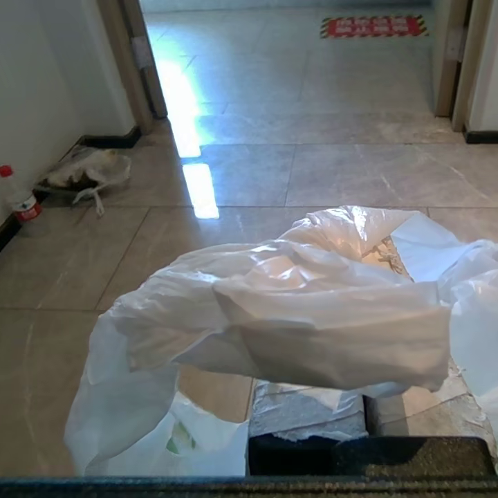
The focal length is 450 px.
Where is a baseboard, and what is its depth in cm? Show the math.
Location: (135, 135)
Endpoints: (86, 145), (141, 135)
Size in the image = sqrt((141 - 86)^2 + (145 - 135)^2) = 56 px
True size: about 20.4 cm
Distance = focal length * true size / size in the image = 450 * 20.4 / 56 = 163.9 cm
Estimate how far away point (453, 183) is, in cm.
136.1
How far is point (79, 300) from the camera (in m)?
1.087
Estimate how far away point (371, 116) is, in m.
1.736
